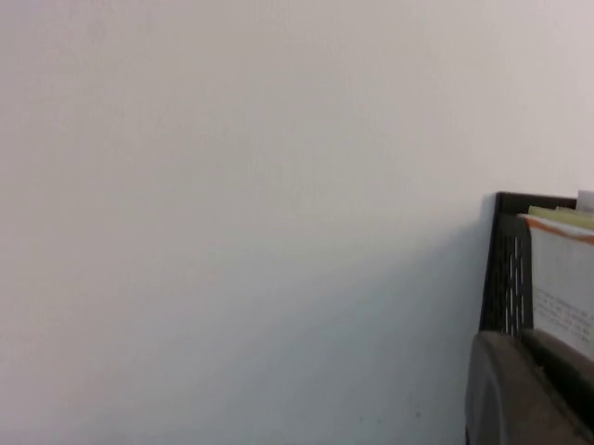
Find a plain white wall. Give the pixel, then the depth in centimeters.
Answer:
[232, 204], 56.4 centimeters

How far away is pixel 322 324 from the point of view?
1.948ft

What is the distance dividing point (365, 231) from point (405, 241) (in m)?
0.04

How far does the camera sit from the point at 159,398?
1.939 ft

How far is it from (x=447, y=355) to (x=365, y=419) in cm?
11.3

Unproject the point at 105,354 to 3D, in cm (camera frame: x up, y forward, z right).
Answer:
(-13.0, 57.9, -19.7)

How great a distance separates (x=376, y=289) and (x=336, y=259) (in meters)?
0.05

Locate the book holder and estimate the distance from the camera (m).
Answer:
[510,270], 0.518 m

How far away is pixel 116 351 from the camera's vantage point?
58.0 cm

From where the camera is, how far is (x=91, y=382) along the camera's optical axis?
58.3 centimetres

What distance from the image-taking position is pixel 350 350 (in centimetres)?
60.1

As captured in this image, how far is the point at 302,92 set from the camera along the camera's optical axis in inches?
21.72

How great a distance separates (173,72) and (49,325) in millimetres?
280

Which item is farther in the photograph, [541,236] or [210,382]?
[210,382]

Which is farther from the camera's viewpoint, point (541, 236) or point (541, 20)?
point (541, 20)

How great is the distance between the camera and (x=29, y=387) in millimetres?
578

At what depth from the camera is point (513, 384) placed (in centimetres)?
9.0

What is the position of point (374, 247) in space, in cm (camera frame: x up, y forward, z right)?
(-2.0, 58.5, 7.8)
